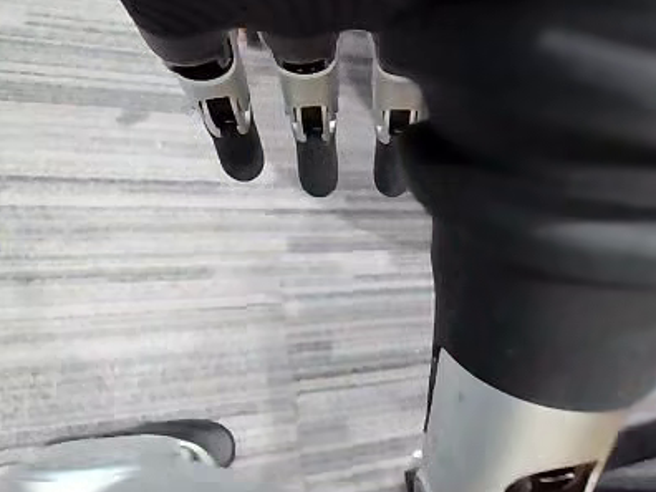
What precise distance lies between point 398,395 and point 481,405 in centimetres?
52.5

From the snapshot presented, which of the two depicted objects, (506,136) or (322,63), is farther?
(322,63)

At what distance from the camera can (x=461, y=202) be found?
6.2 centimetres

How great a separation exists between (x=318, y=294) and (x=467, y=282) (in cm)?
54.3

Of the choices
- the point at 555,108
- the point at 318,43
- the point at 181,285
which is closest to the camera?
the point at 555,108

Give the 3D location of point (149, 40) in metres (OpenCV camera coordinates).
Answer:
(-0.036, -0.042, 0.113)

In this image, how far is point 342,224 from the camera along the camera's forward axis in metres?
0.656

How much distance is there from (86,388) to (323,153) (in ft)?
1.427

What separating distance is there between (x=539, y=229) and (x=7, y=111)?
2.284ft

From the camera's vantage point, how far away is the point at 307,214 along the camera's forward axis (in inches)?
25.61

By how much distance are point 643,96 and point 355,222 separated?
61.6cm

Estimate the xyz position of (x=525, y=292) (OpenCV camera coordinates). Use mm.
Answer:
(25, 6, 61)

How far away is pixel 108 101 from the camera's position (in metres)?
0.653

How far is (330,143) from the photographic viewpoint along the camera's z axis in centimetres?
18.7

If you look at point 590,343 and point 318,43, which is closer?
point 590,343

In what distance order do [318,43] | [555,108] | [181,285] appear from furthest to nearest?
[181,285], [318,43], [555,108]

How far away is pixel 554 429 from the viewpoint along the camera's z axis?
0.068 metres

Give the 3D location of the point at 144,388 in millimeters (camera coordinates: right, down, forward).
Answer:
(-187, 147, 516)

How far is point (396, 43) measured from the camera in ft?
0.219

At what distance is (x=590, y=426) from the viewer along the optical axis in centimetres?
6.7

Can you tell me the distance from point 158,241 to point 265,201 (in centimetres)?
13.7

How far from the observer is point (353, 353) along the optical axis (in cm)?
58.2
